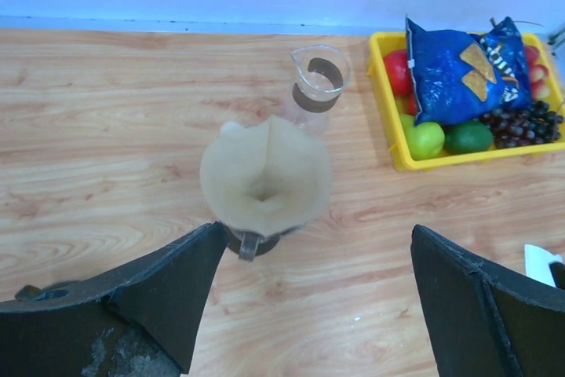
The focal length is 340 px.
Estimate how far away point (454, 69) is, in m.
0.513
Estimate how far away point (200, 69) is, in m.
0.543
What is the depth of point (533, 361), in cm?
6.6
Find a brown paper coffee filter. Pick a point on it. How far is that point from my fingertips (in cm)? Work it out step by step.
Where the fingertips would meet: at (313, 231), depth ≈ 14.9 cm
Brown paper coffee filter: at (265, 165), depth ≈ 28.7 cm
Forward = object depth - fingertip depth = 28.7 - 14.9 = 13.8 cm
Right of the fingertips ≈ -4.2 cm
Down from the fingertips ≈ -4.0 cm
Distance = √(forward² + right² + down²) = √(13.8² + (-4.2)² + (-4.0)²) = 15.0 cm
